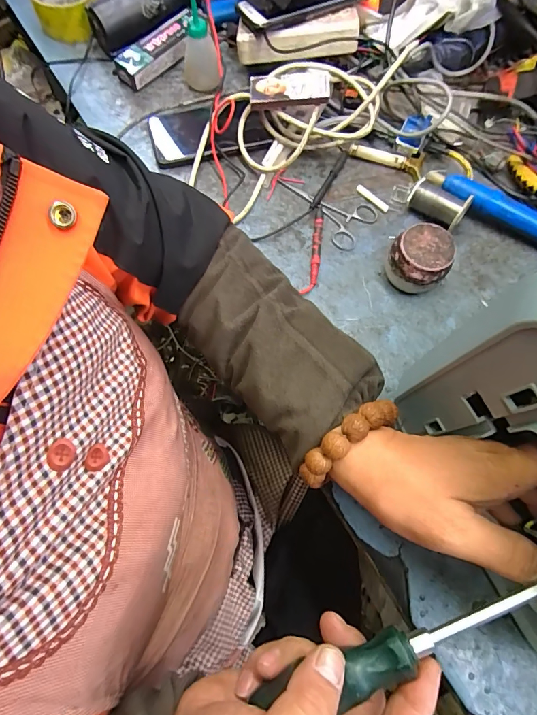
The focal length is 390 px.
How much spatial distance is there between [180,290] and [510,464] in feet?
0.866

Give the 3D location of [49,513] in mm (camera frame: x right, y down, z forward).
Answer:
(-112, 80, 195)

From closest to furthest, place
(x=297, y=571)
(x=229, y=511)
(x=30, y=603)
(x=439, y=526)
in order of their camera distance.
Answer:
(x=30, y=603) → (x=439, y=526) → (x=229, y=511) → (x=297, y=571)

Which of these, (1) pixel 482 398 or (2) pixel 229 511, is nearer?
(1) pixel 482 398

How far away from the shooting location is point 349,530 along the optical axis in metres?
0.374

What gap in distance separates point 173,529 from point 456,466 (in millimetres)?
192

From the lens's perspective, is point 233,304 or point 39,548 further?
point 233,304

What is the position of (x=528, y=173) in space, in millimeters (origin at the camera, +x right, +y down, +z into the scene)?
(311, -221, 487)

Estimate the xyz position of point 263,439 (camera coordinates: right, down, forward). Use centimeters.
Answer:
(-0.8, 11.8, 55.9)

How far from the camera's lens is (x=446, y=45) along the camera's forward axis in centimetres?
51.9

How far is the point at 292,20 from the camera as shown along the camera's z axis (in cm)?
48.7

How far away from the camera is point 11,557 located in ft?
0.563

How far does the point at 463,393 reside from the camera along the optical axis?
10.27 inches

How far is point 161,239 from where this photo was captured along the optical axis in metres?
0.296

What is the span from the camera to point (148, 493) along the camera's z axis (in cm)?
25.6

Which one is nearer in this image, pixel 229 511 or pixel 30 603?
pixel 30 603

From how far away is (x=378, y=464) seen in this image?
0.259 meters

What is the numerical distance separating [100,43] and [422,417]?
642mm

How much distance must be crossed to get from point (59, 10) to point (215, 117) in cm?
28.0

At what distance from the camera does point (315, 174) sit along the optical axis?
1.644ft

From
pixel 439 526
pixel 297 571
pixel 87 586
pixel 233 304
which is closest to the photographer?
pixel 87 586

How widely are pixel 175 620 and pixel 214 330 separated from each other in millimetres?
238

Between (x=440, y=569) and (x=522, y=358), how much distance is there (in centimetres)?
24.7
